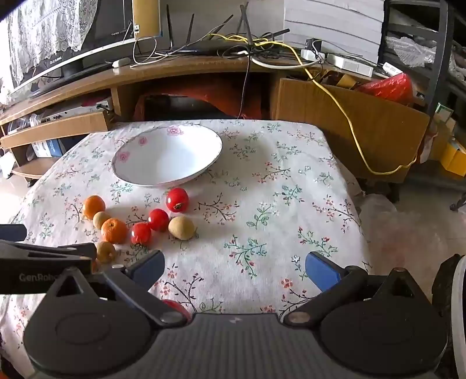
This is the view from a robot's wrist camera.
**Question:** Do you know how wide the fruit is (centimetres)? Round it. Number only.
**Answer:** 3

